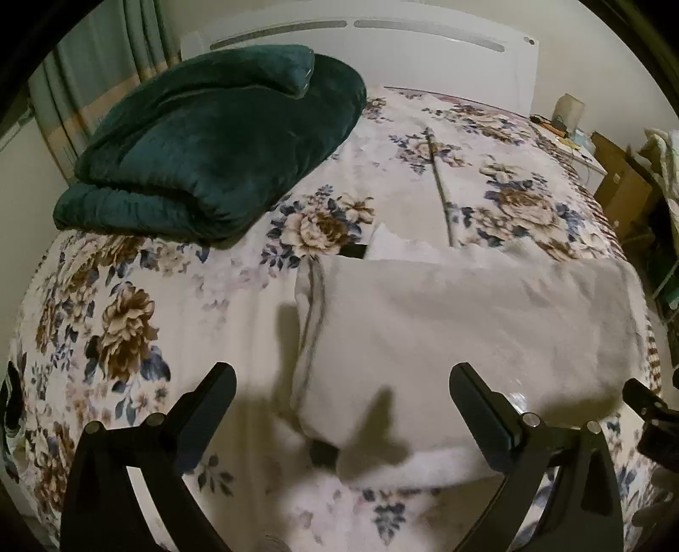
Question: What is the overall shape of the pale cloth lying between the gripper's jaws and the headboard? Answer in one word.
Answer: Rectangular

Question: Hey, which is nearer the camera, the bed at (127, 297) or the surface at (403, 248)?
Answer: the surface at (403, 248)

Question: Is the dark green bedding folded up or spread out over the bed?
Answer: It is folded up into a thick bundle.

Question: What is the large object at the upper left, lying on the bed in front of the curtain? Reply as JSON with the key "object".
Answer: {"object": "dark green blanket"}

